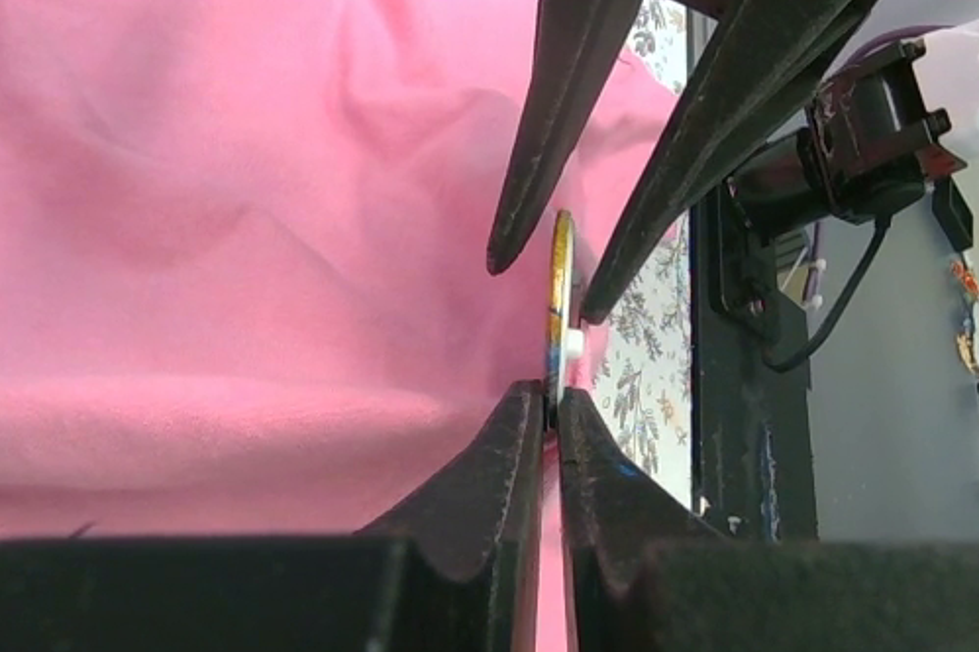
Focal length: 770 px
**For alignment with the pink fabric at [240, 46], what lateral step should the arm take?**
12.0 centimeters to the left

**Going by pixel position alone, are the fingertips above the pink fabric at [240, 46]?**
no

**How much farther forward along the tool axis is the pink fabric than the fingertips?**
17.9 centimeters

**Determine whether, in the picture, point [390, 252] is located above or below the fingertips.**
above

